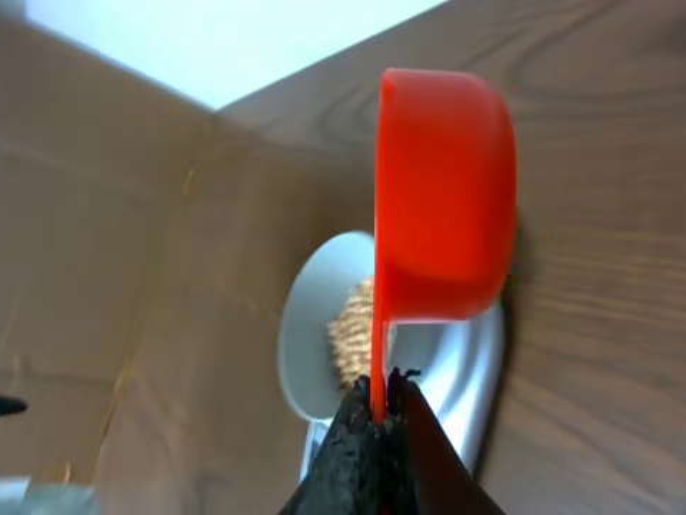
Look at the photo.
depth order the spot at pixel x=578, y=291 vs the bowl at x=317, y=344 - farther - the bowl at x=317, y=344
estimated depth of the scoop at x=445, y=193 - 0.088 m
est. distance the bowl at x=317, y=344 to the scoop at x=445, y=193 - 0.270 m
camera range to the spot at pixel x=369, y=103 - 0.503 m
depth at the spot at pixel x=586, y=25 - 0.302 m
